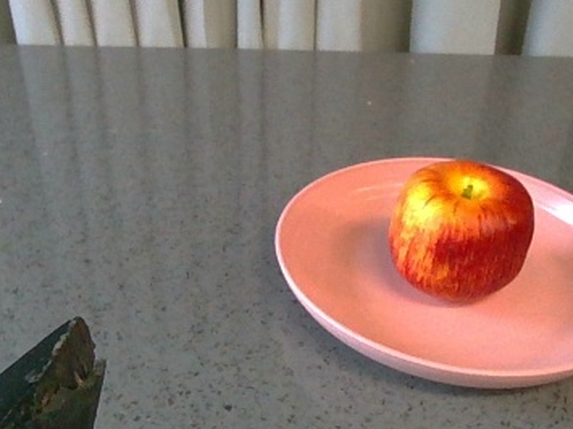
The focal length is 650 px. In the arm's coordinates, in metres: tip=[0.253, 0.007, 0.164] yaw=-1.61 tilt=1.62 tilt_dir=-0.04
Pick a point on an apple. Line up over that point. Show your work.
Apple: pixel (462, 231)
Where the gripper would land: below the picture
Error right in the picture ≈ 0.074 m
Error up in the picture ≈ 0.180 m
Picture right, in the arm's axes = (cos(yaw), sin(yaw)) = (cos(-1.61), sin(-1.61)) = (-0.039, -0.999)
Picture up, in the arm's axes = (-sin(yaw), cos(yaw)) = (0.999, -0.039)
Move = error right × picture right + error up × picture up = 0.074 × (-0.039, -0.999) + 0.180 × (0.999, -0.039) = (0.177, -0.081) m
Goal = tip + move = (0.253, 0.007) + (0.177, -0.081) = (0.430, -0.074) m
Distance to move = √(0.177² + (-0.081)²) = 0.195 m
Lined up to begin with (within 0.02 m)? 0.195 ≥ 0.02, so no
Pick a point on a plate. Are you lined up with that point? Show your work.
Plate: pixel (326, 257)
Where the gripper would land: below the picture
Error right in the picture ≈ 0.016 m
Error up in the picture ≈ 0.231 m
Picture right, in the arm's axes = (cos(yaw), sin(yaw)) = (cos(-1.61), sin(-1.61)) = (-0.039, -0.999)
Picture up, in the arm's axes = (-sin(yaw), cos(yaw)) = (0.999, -0.039)
Move = error right × picture right + error up × picture up = 0.016 × (-0.039, -0.999) + 0.231 × (0.999, -0.039) = (0.230, -0.025) m
Goal = tip + move = (0.253, 0.007) + (0.230, -0.025) = (0.483, -0.018) m
Distance to move = √(0.230² + (-0.025)²) = 0.231 m
Lined up (within 0.02 m)? 0.231 ≥ 0.02, so no
